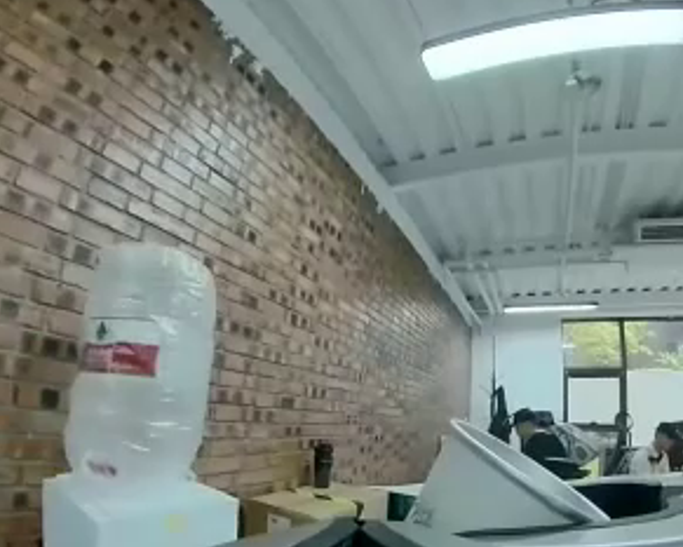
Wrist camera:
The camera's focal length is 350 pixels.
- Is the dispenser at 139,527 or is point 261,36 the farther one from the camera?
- Point 261,36.
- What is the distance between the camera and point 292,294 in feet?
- Around 4.9 ft.
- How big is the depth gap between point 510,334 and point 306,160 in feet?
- Around 8.4 ft.
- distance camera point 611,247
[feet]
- Around 8.9 ft.
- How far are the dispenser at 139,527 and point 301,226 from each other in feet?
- Around 4.4 ft.
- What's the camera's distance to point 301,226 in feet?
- Around 5.3 ft.
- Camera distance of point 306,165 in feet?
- Around 5.6 ft.
